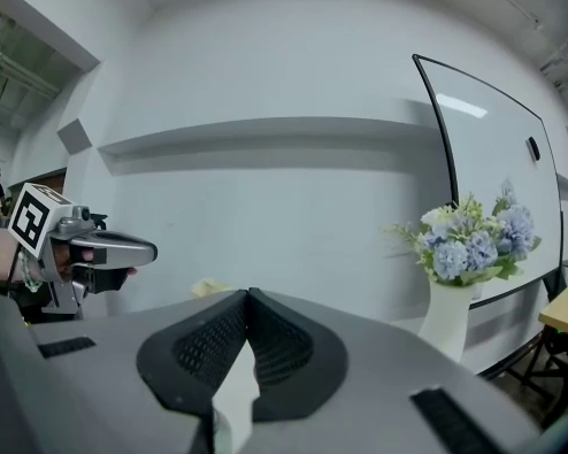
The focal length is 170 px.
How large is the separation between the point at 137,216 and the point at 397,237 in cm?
139.5

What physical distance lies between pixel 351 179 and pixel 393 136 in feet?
1.001

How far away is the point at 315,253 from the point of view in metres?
0.774

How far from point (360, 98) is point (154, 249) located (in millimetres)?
874

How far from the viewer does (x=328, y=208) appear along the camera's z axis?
2.541 feet

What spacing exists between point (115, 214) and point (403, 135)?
1.720m

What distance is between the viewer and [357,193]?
772 millimetres

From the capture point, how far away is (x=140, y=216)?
811 millimetres

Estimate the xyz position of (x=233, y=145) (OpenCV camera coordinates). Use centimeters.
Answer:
(-24.5, -41.4, 79.2)

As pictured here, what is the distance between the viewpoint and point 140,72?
66.2 cm

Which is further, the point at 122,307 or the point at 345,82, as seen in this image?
the point at 122,307

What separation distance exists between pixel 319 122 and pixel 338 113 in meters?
0.089

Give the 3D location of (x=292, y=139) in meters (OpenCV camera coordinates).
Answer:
(0.052, -0.419, 0.783)

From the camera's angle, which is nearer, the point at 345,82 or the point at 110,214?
the point at 345,82

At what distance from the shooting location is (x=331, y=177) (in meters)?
0.776

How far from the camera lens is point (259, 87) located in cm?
63.2

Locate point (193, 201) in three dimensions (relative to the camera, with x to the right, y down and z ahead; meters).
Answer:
(-0.455, -0.123, 0.795)

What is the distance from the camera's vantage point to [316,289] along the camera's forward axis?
2.535ft

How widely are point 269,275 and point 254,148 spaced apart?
0.606 metres

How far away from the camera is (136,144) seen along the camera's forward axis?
0.728 metres

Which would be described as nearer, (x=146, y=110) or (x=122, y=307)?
(x=146, y=110)
